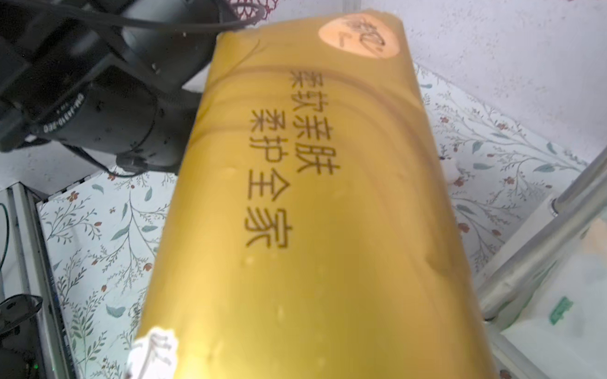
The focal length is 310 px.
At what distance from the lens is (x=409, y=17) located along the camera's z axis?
0.636m

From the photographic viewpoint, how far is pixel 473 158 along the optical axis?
489 millimetres

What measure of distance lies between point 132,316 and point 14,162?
336 mm

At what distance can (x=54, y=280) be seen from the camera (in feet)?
1.436

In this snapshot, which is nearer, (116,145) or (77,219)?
(116,145)

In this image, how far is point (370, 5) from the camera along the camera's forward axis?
0.701 meters

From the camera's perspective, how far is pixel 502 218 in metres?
0.428

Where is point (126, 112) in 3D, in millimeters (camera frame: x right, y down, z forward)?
(-104, -42, 186)

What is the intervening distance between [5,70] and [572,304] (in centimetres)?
38.3

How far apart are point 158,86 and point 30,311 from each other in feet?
1.309

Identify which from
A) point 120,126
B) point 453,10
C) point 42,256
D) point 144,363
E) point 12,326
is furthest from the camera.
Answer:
point 453,10

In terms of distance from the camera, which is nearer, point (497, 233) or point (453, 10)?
point (497, 233)

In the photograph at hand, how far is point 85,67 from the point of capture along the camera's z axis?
158 mm

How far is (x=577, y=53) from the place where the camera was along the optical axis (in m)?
0.441

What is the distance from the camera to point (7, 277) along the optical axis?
1.460ft

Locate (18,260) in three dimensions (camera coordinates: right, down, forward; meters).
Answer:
(-0.410, 0.095, 0.458)

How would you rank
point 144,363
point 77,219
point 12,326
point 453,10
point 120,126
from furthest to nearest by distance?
point 453,10
point 77,219
point 12,326
point 120,126
point 144,363

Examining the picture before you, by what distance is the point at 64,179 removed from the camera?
1.825 feet

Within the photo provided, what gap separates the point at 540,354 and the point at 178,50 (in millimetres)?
343

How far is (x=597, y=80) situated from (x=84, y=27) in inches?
23.94

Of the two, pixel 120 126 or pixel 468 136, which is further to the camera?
pixel 468 136

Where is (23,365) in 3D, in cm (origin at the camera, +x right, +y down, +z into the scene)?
(-31.7, 18.6, 36.2)

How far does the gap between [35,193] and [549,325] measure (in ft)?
2.362
